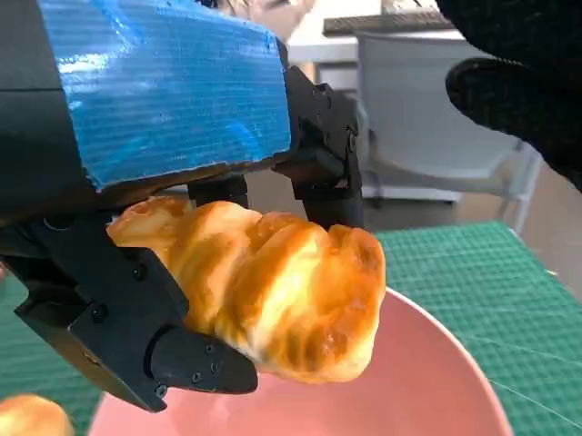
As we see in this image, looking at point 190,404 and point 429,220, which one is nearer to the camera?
point 190,404

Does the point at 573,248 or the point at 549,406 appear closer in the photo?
the point at 549,406

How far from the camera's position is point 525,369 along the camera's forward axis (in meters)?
0.283

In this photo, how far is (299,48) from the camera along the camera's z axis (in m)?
0.978

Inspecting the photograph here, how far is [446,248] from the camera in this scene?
40.4 cm

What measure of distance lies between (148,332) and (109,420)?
0.424 ft

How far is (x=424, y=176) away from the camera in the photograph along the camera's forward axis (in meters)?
1.035

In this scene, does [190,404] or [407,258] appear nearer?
[190,404]

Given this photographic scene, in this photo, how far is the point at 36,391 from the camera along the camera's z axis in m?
0.291

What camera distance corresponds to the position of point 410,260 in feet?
1.288

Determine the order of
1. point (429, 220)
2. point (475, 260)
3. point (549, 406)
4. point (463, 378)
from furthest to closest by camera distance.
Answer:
point (429, 220), point (475, 260), point (549, 406), point (463, 378)

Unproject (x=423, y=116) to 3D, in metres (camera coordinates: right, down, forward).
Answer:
(0.339, -0.263, 0.901)

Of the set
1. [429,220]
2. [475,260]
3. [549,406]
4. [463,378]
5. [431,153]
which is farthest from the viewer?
[429,220]

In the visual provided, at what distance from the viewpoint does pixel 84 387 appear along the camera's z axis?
11.43 inches

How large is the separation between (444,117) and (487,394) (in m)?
0.837

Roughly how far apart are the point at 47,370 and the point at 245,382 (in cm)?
28.7

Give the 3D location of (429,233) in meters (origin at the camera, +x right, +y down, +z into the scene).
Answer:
(0.168, 0.016, 0.426)

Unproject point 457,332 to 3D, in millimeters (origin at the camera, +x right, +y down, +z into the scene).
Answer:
(149, 100, 314)

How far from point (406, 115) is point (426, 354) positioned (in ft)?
2.650

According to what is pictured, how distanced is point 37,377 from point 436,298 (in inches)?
14.41

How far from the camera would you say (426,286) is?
1.180 feet

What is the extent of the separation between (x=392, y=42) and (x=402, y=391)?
0.794 metres

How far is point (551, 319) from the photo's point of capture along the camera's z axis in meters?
0.319
